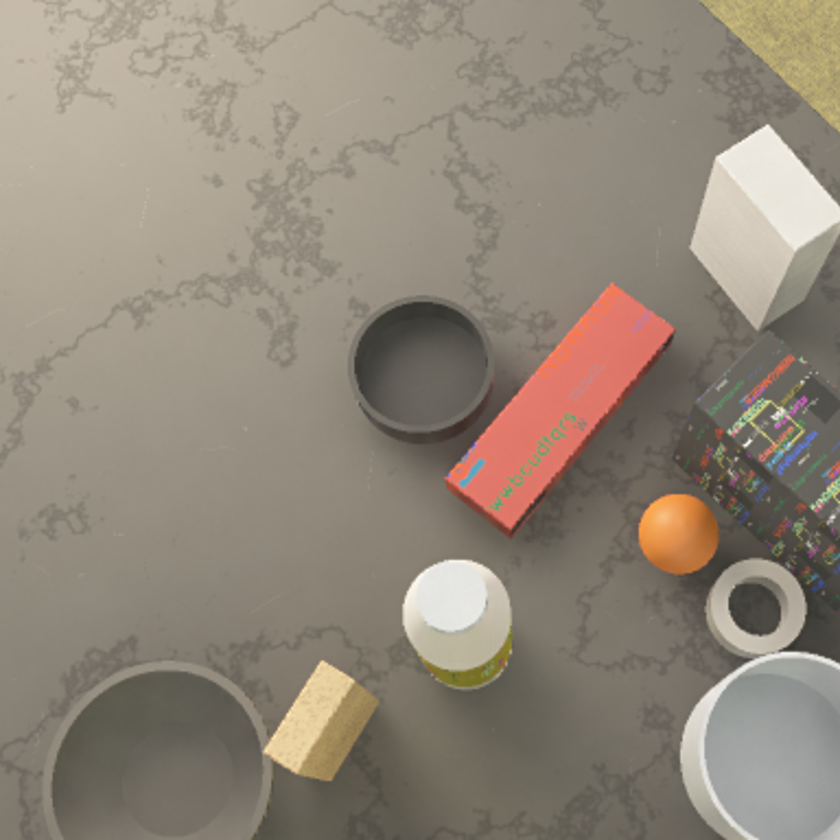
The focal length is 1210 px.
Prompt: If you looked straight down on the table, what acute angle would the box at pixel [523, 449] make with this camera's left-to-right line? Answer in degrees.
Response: 50°.

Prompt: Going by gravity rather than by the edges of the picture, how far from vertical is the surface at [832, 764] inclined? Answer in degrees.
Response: 90°.

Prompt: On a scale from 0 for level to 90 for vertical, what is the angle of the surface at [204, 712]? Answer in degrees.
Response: 37°.

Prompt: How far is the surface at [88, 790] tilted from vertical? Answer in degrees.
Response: 43°.

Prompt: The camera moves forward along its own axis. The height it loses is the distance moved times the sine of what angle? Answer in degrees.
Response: 71°.

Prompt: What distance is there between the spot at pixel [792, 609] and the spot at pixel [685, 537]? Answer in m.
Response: 0.07 m.

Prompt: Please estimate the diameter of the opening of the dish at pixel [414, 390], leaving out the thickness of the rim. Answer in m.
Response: 0.07 m.

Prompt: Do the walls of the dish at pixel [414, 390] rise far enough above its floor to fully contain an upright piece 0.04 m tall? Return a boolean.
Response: False

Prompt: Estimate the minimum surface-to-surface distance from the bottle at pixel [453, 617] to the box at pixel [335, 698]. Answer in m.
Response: 0.03 m.

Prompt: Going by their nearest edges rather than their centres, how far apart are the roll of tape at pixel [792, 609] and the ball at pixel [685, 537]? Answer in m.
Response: 0.01 m.

